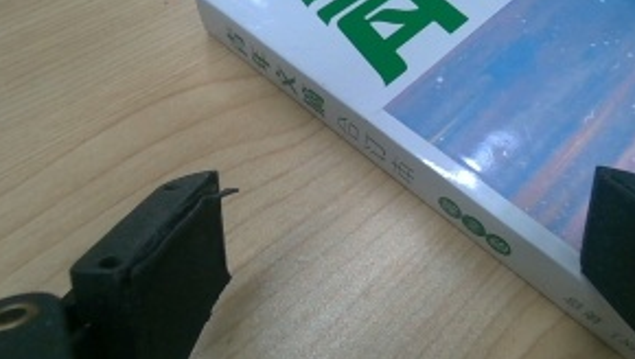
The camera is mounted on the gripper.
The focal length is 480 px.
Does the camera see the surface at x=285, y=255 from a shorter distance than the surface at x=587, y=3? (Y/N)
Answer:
Y
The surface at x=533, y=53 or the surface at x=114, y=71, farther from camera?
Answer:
In terms of distance to the camera, between the surface at x=533, y=53 and the surface at x=114, y=71 the larger belongs to the surface at x=114, y=71.
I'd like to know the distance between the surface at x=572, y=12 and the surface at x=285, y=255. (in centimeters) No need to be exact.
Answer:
The distance from the surface at x=572, y=12 to the surface at x=285, y=255 is 11 centimeters.
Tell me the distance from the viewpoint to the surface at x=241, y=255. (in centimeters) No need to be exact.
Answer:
The surface at x=241, y=255 appears at a camera distance of 12 centimeters.
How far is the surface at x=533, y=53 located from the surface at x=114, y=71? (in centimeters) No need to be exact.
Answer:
The vector from the surface at x=533, y=53 to the surface at x=114, y=71 has a length of 13 centimeters.
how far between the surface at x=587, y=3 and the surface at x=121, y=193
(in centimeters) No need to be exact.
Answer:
Measured point to point, the surface at x=587, y=3 and the surface at x=121, y=193 are 15 centimeters apart.
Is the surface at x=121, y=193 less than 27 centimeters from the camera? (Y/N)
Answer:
Y
